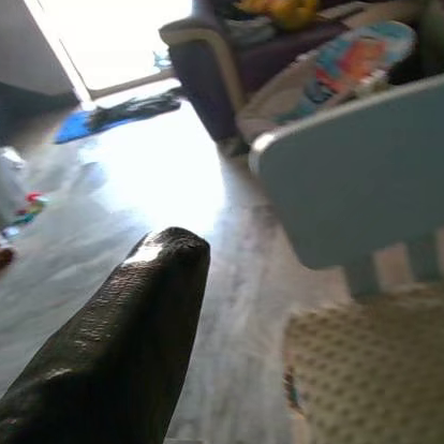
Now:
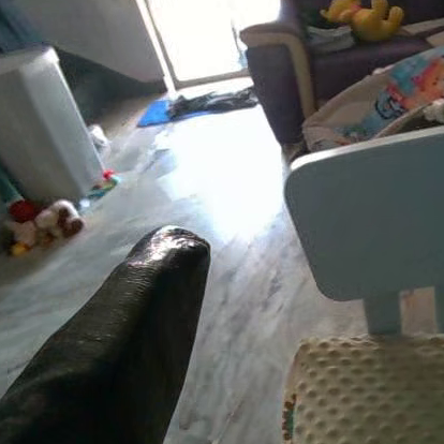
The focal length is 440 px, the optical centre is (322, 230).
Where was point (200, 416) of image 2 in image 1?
[186, 421]
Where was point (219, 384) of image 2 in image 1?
[199, 385]
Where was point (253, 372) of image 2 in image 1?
[232, 367]
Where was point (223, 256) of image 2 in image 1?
hidden
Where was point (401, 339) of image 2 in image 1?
[382, 296]
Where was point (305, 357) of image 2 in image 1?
[295, 329]
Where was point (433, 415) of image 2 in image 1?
[427, 355]
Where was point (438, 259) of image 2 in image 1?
[406, 215]
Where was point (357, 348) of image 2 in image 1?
[343, 311]
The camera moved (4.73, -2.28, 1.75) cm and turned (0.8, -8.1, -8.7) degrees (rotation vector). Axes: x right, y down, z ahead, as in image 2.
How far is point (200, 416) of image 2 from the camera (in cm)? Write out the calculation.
In image 1: (186, 421)
Lens distortion: small
With the camera's turn undone = (186, 421) rotated by (-0.8, 8.1, 8.7) degrees = (224, 404)
Disparity in x = 224 − 200 = 24 px
Pixels from centre = 224 − 322 = -98 px
Depth = (focal length × move right − pixels from centre × move ahead) / disparity = (440 × 4.73 − (-98) × 1.75) / 24 = (2081.2 − (-171.5)) / 24 = 2252.7 / 24 = 93.9 cm
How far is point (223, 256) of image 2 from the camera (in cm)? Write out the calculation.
In image 1: hidden, so can't triangulate
Estimated depth ≈ 137.1 cm
